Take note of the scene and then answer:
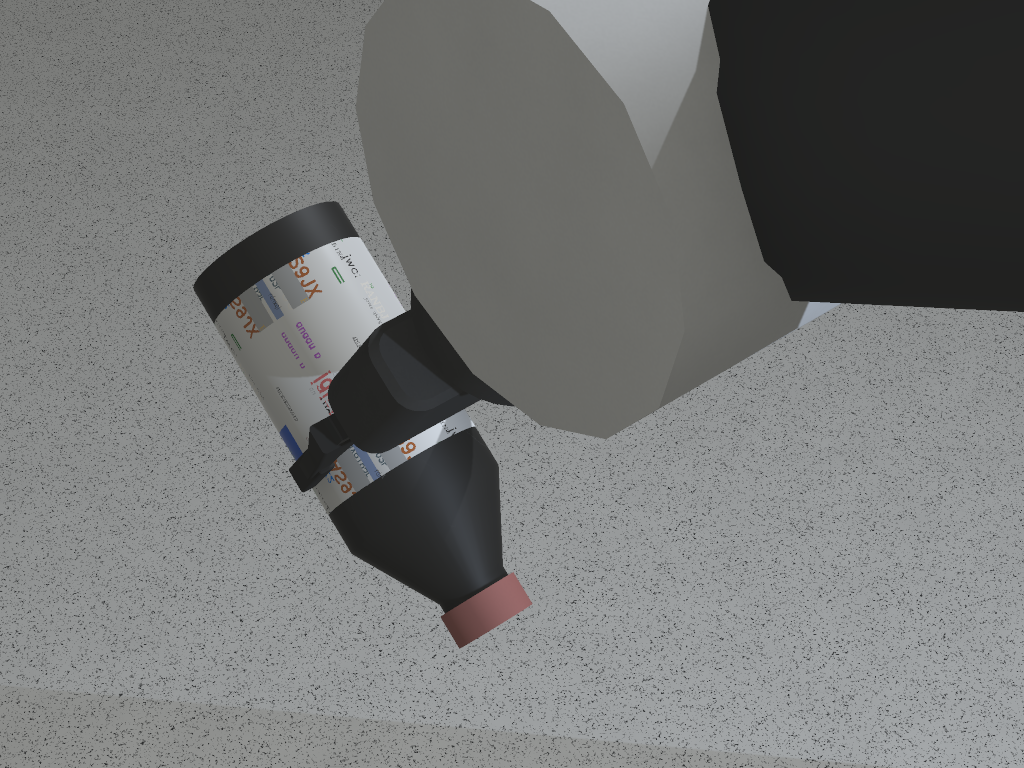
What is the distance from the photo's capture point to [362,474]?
2.092 feet

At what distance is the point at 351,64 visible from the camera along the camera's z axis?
260.2cm

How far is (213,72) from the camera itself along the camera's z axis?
258.4 centimetres

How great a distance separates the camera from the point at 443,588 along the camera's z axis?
0.649 meters

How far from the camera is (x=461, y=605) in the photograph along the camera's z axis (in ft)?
2.123

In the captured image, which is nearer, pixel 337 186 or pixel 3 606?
pixel 3 606

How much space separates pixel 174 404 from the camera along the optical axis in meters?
2.037

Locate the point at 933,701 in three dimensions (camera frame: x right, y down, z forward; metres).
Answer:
(0.383, 0.289, 1.714)

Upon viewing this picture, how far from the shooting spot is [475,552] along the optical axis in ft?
2.121

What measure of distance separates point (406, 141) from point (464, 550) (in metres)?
0.244

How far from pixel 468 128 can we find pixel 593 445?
1.587 m

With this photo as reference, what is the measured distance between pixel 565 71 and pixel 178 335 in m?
1.802

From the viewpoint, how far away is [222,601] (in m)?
1.809

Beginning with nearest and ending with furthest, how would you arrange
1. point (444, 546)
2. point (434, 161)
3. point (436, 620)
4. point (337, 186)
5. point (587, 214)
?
point (587, 214) < point (434, 161) < point (444, 546) < point (436, 620) < point (337, 186)

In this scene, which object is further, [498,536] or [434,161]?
[498,536]

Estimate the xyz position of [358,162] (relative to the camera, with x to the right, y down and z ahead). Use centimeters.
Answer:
(-19.6, -28.3, 240.9)

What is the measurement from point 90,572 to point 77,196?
671mm

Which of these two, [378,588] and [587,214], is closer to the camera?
[587,214]

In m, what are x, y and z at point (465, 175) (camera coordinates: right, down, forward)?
(-0.010, -0.046, 0.415)

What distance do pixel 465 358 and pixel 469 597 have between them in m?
0.215

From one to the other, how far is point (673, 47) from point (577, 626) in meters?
1.445

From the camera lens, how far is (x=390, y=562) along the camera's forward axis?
0.647 m

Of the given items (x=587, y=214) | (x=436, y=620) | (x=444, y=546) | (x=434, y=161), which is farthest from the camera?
(x=436, y=620)
